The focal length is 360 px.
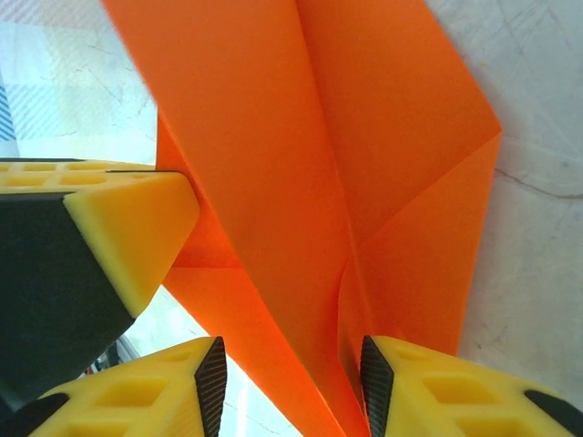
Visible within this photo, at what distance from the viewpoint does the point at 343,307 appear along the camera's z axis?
0.340ft

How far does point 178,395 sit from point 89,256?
39 mm

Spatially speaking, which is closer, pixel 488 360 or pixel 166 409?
pixel 166 409

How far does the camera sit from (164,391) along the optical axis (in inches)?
2.58

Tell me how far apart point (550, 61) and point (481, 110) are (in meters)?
0.014

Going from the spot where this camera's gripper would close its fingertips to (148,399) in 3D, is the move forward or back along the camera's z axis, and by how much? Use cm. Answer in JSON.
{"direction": "back", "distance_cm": 2.2}

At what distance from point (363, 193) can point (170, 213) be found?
0.180ft

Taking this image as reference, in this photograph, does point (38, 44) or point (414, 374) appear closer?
point (414, 374)

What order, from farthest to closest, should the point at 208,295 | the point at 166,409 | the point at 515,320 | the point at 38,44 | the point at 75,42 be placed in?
1. the point at 38,44
2. the point at 75,42
3. the point at 208,295
4. the point at 515,320
5. the point at 166,409

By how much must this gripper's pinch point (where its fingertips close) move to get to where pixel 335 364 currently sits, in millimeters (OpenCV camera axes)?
(12, 6, 7)

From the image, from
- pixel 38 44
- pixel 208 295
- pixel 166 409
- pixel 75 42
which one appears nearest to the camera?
pixel 166 409

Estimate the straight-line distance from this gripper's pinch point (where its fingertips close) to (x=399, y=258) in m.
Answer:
0.039

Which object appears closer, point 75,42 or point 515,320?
point 515,320

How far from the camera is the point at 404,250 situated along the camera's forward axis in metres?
0.096

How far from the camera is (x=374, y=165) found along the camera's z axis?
97 mm

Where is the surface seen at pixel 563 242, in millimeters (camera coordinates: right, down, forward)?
(57, 5, 73)

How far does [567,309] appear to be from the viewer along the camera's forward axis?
7.5cm

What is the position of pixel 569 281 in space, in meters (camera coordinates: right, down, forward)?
(0.059, 0.013, 0.074)

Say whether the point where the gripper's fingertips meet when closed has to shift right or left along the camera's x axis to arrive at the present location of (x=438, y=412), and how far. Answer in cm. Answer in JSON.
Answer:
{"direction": "right", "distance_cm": 2.3}

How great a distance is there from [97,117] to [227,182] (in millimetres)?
229

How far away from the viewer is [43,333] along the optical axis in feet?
0.264

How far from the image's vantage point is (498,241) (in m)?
0.082

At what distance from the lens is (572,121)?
0.068 m

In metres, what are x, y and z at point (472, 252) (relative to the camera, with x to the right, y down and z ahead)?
(0.044, 0.008, 0.085)

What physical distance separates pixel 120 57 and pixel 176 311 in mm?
159

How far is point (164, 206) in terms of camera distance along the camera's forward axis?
0.099 metres

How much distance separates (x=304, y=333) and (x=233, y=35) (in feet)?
0.242
